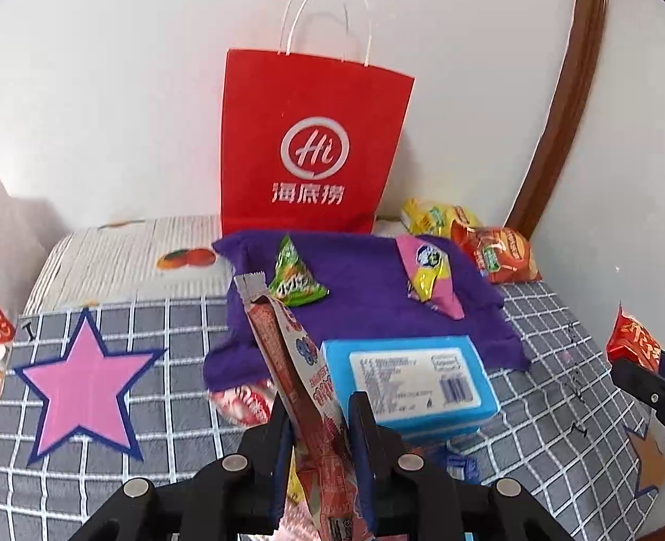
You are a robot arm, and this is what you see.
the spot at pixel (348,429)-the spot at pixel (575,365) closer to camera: the spot at pixel (348,429)
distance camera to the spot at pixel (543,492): 23 cm
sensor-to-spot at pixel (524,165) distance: 67 cm
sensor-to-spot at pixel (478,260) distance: 48 cm
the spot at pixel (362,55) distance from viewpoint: 43 cm
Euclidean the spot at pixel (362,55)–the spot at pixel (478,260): 37 cm
